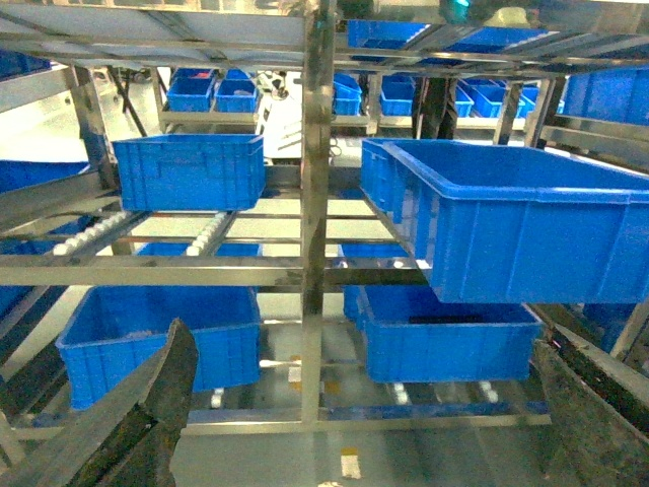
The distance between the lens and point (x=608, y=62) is 33.9 inches.
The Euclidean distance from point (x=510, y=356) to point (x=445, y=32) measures 30.4 inches.
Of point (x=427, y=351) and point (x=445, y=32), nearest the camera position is point (x=445, y=32).
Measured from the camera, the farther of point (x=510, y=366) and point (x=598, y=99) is point (x=598, y=99).
